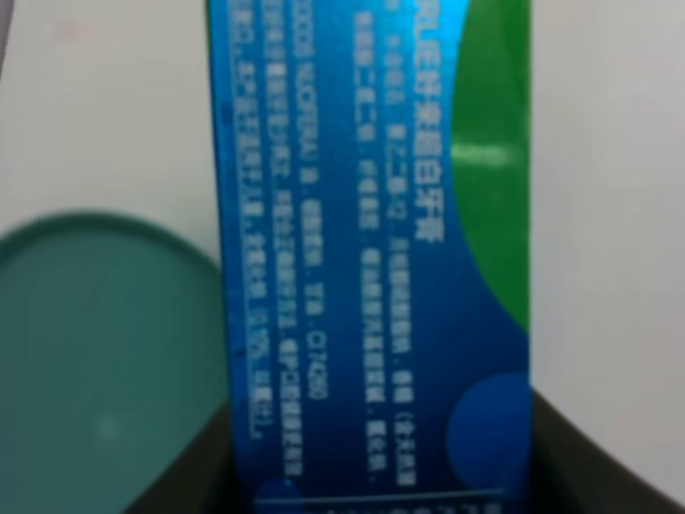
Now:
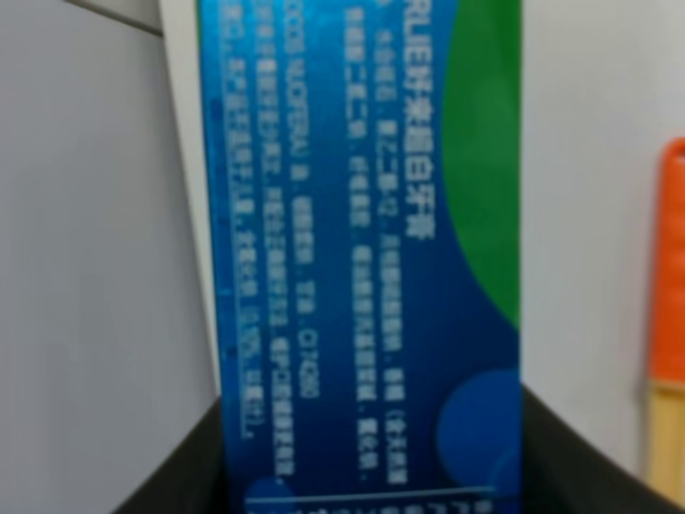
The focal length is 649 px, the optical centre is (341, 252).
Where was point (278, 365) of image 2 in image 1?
moved
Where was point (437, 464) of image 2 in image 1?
moved
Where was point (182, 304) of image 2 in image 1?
out of view
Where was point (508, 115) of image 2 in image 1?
moved
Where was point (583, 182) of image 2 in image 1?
out of view
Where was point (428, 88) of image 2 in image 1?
moved
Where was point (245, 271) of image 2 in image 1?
moved
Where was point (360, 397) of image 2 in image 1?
moved
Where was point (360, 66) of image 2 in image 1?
moved
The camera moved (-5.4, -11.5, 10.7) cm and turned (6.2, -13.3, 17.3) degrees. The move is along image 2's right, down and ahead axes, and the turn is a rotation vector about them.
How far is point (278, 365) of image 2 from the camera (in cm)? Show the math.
In image 1: it moved, so can't triangulate
Depth ≈ 8.2 cm
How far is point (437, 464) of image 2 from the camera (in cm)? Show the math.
In image 1: it moved, so can't triangulate
Depth ≈ 8.5 cm
